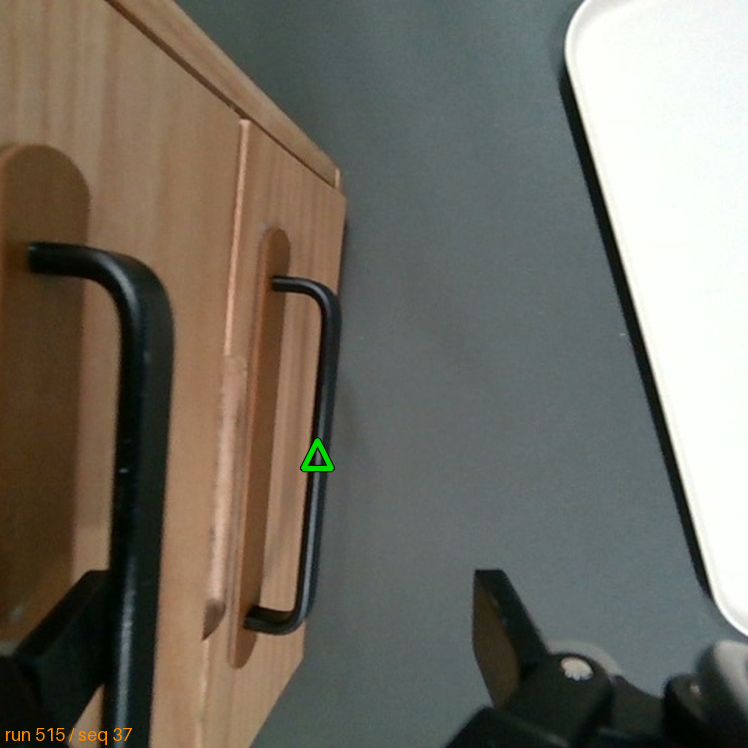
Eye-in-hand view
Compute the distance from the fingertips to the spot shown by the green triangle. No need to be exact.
approx 13 cm
